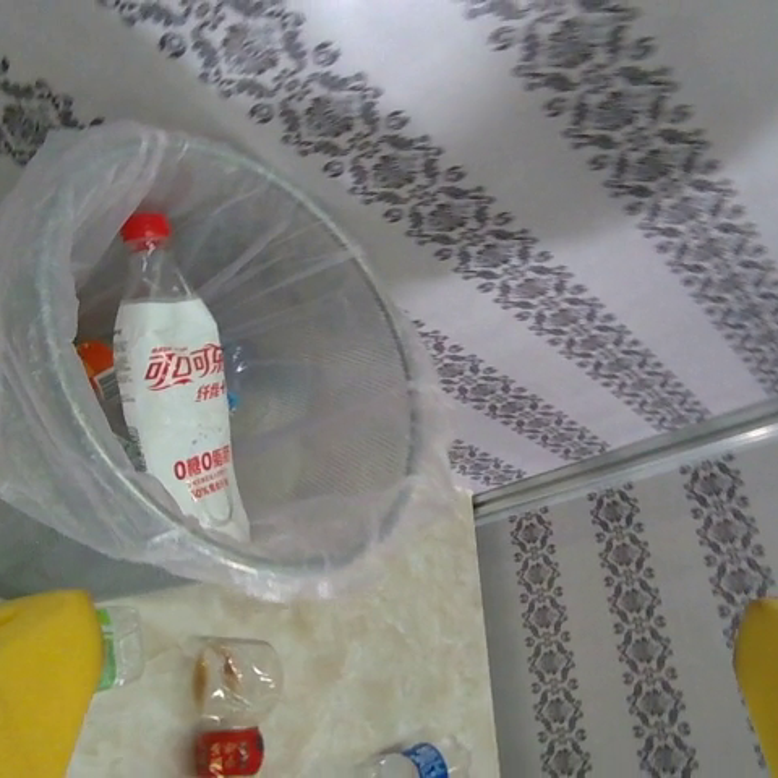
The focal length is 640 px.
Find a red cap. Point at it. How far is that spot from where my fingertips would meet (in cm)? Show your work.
Where the fingertips would meet: pixel (419, 627), depth ≈ 9.4 cm
Red cap: pixel (146, 229), depth ≈ 39.8 cm
Ahead = object depth − fingertip depth = 39.8 − 9.4 = 30.4 cm
Right of the fingertips ≈ -16.9 cm
Down from the fingertips ≈ -13.8 cm
Distance = √(ahead² + right² + down²) = √(30.4² + (-16.9)² + (-13.8)²) = 37.4 cm
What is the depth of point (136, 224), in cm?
39.5
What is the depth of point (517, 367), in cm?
67.0
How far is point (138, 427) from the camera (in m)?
0.392
